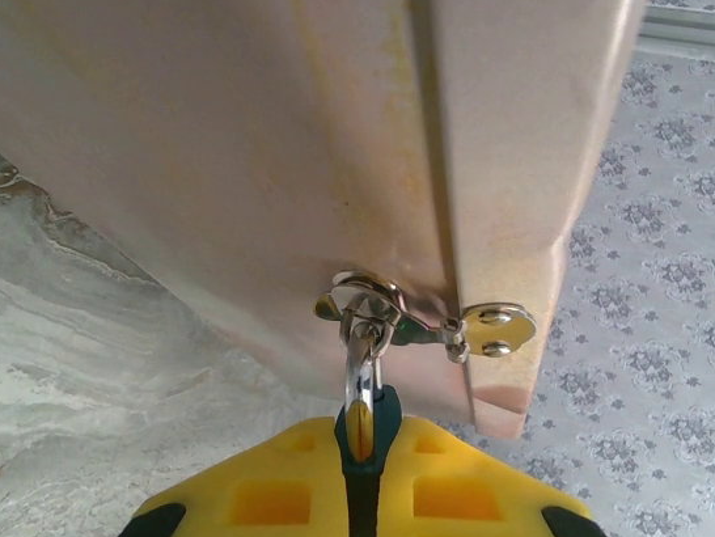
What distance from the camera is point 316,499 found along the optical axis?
66mm

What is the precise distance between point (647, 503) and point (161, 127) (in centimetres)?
71.2

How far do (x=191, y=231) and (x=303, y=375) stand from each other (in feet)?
0.265

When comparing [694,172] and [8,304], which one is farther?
[694,172]

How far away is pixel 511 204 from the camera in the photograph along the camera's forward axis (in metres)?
0.061

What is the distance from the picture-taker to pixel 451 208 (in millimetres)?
64

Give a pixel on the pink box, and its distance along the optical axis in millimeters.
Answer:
(257, 127), 62 millimeters

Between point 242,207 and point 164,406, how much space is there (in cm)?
16.0

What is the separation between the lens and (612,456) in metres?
0.624

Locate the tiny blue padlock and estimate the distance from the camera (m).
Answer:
(369, 426), 0.080 m

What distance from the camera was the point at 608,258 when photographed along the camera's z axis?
2.174 feet

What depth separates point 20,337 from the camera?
0.145 m

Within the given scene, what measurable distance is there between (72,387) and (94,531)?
73 mm

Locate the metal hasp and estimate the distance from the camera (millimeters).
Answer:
[496, 328], 83 millimeters

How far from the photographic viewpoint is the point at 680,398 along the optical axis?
0.608 metres

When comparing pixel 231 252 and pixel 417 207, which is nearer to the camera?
pixel 417 207

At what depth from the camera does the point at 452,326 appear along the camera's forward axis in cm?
8.7

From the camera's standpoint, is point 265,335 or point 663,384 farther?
point 663,384

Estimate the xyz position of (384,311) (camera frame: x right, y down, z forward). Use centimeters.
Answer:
(0.4, 0.7, 8.4)

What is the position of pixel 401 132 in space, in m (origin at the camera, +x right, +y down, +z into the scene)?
(0.005, -0.015, 0.056)
